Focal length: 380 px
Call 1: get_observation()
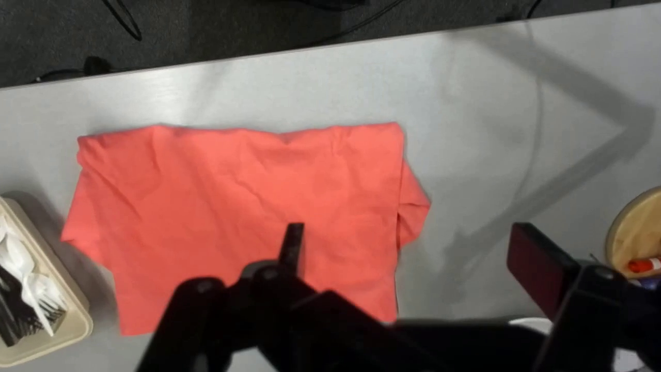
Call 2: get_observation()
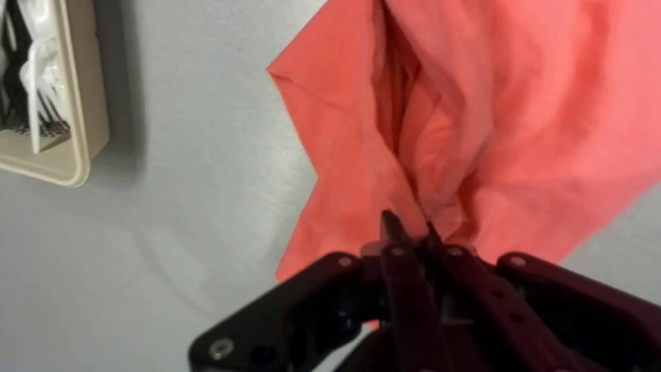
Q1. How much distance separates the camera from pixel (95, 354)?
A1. 46 cm

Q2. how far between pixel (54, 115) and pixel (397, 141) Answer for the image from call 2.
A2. 28 cm

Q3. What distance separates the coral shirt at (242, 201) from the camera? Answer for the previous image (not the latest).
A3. 49 cm

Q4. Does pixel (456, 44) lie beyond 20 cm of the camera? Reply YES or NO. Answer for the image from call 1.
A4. YES

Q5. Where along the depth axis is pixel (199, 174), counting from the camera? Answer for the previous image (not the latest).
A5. 48 cm

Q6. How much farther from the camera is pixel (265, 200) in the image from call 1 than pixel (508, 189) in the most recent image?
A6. 30 cm

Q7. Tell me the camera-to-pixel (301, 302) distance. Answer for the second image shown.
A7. 10 cm

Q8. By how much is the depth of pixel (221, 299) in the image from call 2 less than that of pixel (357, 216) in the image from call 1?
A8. 16 cm

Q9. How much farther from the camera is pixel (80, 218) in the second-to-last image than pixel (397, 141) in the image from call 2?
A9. 29 cm

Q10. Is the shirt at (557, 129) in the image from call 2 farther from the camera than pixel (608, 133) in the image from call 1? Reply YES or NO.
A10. NO

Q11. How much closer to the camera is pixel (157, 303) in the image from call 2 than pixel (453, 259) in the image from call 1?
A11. 16 cm

